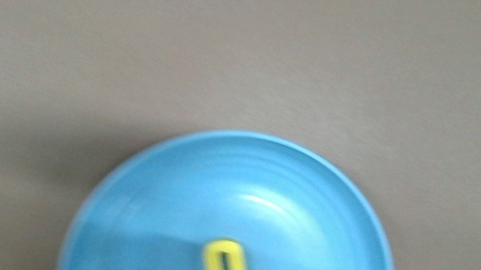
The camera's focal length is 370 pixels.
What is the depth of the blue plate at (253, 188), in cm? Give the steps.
True span ~ 18.6 cm
Edge pixels: (64, 243), (385, 241)
Apparent span = sqrt((385 - 64)**2 + (243 - 241)**2) = 321 px
Distance from the camera = focal length * true span / apparent span = 370 * 18.6 / 321 = 21.4 cm
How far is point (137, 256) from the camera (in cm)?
22.5
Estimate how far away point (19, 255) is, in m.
0.225
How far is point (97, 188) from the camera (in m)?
0.224
